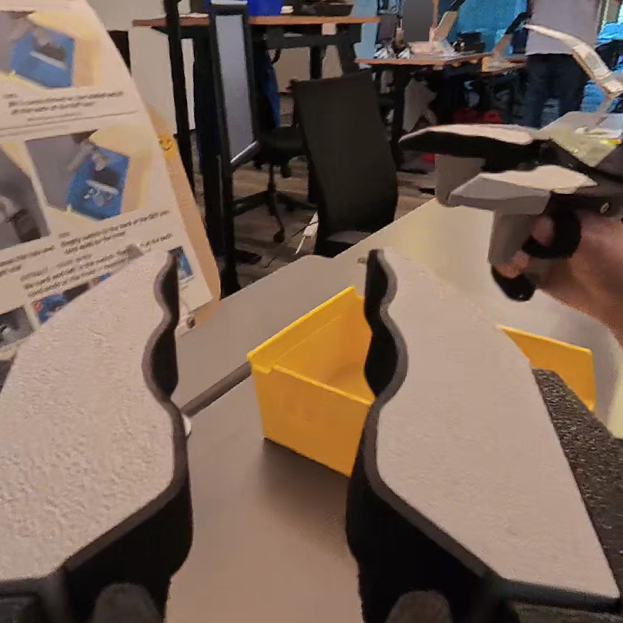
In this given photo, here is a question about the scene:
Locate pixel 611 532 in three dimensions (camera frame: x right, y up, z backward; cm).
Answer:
(3.5, -2.6, -7.1)

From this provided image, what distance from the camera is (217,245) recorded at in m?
2.930

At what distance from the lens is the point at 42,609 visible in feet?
0.200

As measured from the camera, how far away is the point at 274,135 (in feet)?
10.668

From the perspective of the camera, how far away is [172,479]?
7.3 cm

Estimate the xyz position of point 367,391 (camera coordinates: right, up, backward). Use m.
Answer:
(0.065, -0.095, -0.699)

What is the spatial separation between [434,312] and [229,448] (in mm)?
528

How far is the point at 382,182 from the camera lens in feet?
6.051

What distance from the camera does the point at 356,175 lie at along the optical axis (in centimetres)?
172.9

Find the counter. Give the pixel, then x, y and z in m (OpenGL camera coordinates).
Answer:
(261, 495), at (-0.049, -0.172, -0.545)

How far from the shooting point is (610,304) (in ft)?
1.330

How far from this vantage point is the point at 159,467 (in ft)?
0.243
